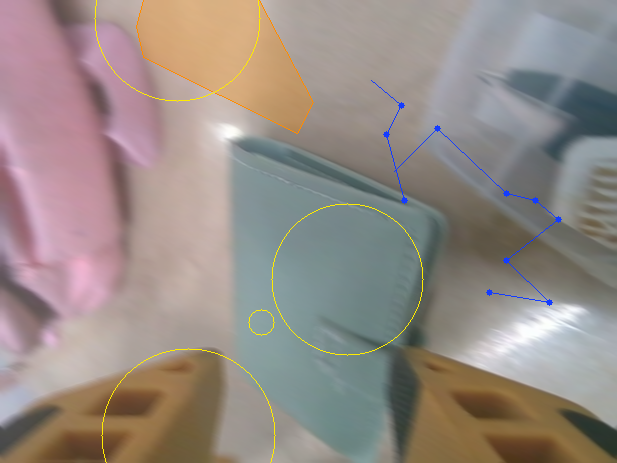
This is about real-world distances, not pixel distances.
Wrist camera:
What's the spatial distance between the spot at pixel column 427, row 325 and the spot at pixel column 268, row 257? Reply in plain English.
0.057 metres

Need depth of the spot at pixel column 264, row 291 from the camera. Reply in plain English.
That's 0.129 metres.

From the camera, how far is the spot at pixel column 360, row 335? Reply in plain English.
Roughly 0.109 metres.

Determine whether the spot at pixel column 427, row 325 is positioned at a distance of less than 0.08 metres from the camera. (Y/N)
N

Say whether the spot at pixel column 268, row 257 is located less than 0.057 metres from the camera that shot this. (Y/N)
N

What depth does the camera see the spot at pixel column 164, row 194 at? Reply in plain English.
About 0.185 metres from the camera.

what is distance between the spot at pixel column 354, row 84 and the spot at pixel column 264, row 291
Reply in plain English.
About 0.071 metres.

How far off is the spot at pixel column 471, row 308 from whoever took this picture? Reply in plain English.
It's roughly 0.113 metres from the lens.

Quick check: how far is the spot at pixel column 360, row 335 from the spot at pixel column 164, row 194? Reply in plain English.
About 0.123 metres.

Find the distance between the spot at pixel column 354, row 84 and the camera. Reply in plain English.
Around 0.108 metres.

